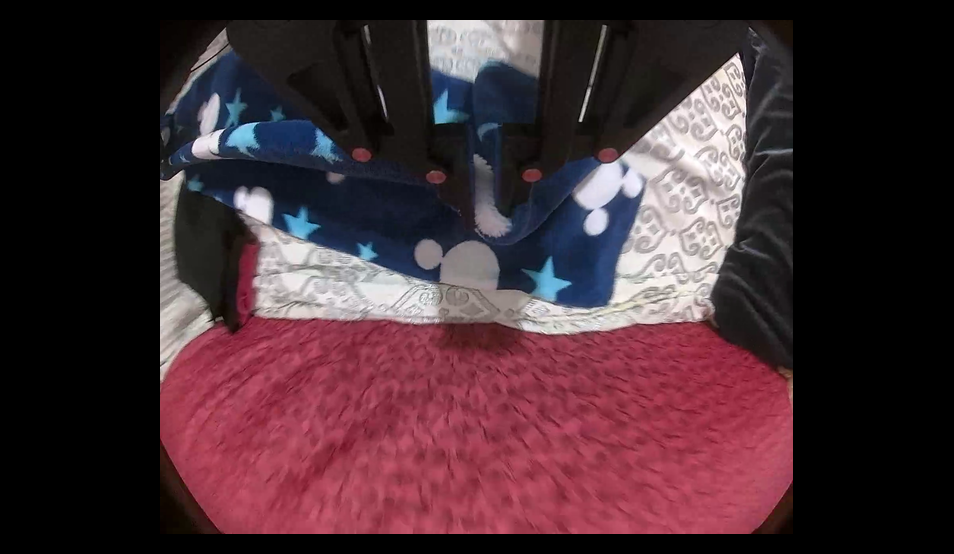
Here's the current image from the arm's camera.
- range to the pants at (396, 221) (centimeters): 21.0
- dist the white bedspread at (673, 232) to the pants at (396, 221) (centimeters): 31.7
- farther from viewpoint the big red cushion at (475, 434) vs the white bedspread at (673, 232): white bedspread
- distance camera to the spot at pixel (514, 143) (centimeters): 6.7
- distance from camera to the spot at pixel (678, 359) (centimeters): 21.4
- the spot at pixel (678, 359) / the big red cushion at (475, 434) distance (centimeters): 24.8
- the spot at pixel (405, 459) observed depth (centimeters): 14.6
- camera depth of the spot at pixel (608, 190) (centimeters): 20.0
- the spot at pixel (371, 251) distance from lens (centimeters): 22.0
